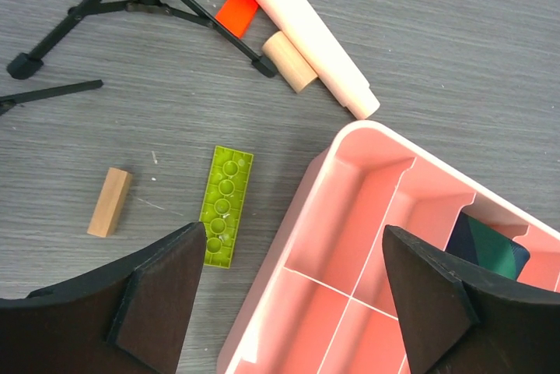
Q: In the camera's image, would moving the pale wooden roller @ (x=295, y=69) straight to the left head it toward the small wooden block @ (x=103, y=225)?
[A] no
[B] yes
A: B
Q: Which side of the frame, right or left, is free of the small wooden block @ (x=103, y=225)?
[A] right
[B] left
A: A
